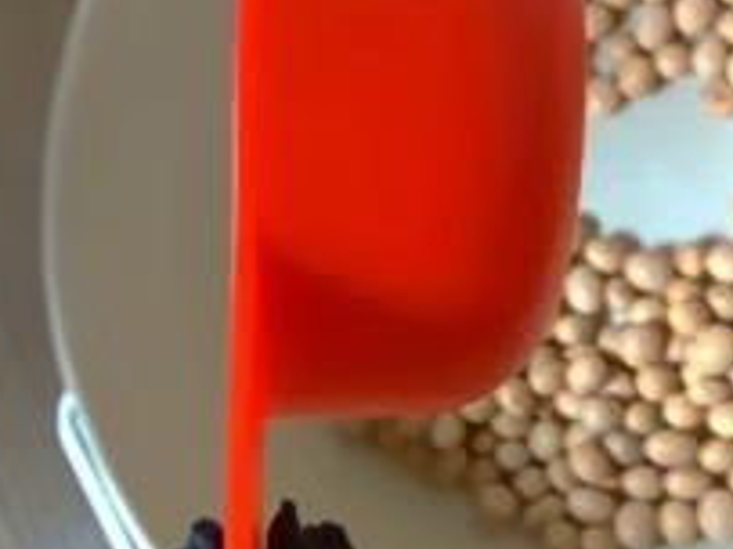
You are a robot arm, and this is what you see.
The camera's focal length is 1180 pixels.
- Could you estimate how far the spot at column 334, row 207 is from the camera? Reply in plain English.
- The z-distance from the camera to the spot at column 334, row 207 is 9.0 centimetres.
- From where this photo was taken, how far away is the spot at column 196, row 478? Reply in plain English.
- From the viewpoint of this photo, the spot at column 196, row 478 is 18.4 centimetres away.
- How far is the spot at column 117, row 402 from where the picture was taken? Reply in plain English.
- The spot at column 117, row 402 lies at roughly 18.5 centimetres from the camera.
- Identify the one closer to the camera: the spot at column 117, row 341 or the spot at column 398, row 261. Reply in plain English.
- From the camera's viewpoint, the closer of the spot at column 117, row 341 and the spot at column 398, row 261 is the spot at column 398, row 261.
- Quick one: depth of the spot at column 478, row 167? Reply in plain English.
- The estimated depth of the spot at column 478, row 167 from the camera is 9.2 centimetres.
- what depth is the spot at column 518, row 178 at
Reply in plain English.
- Measured from the camera, the spot at column 518, row 178 is 9.4 centimetres away.
- Distance, the spot at column 117, row 341 to the spot at column 478, row 167? Reply in plain English.
- Measured in 3D, the distance from the spot at column 117, row 341 to the spot at column 478, row 167 is 11.1 centimetres.
